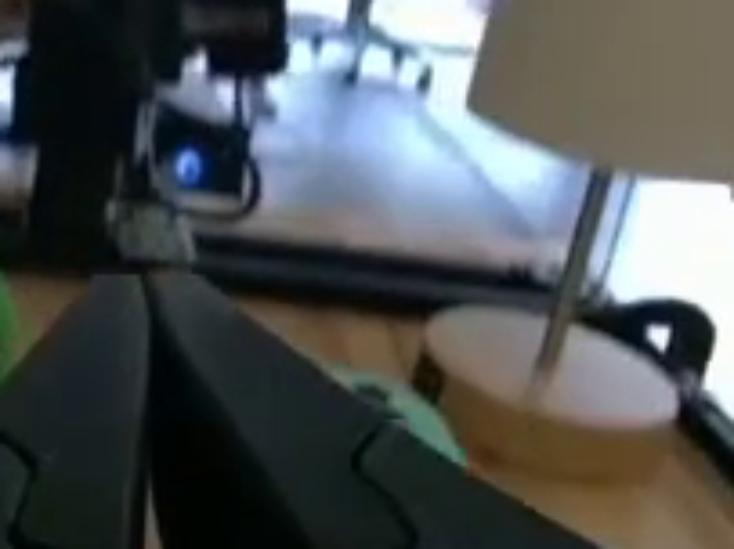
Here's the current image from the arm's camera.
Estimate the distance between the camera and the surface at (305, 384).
84 millimeters.

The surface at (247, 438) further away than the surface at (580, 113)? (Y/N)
N.

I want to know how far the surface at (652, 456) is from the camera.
697 millimeters.

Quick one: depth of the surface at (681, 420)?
768 millimeters.

